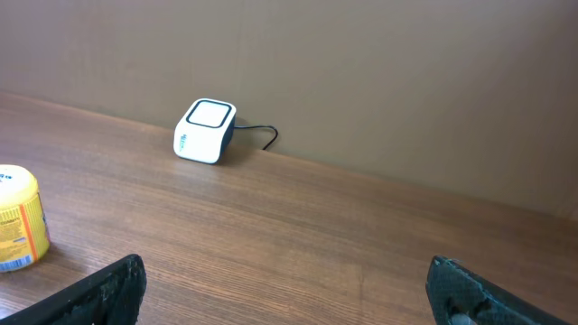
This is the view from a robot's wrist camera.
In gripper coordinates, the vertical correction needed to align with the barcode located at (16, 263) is 131 mm down.
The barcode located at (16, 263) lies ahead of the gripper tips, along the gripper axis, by 138 mm.
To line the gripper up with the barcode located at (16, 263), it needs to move 257 mm left.
